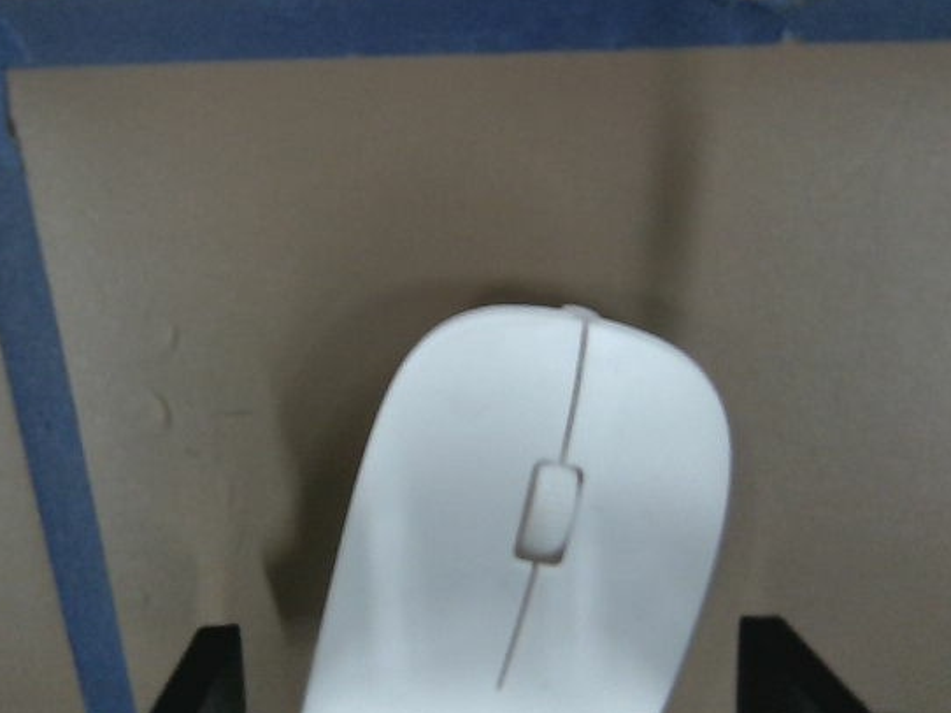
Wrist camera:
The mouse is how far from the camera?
Roughly 0.122 m.
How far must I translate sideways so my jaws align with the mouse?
Right 0.004 m.
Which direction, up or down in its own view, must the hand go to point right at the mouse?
Up.
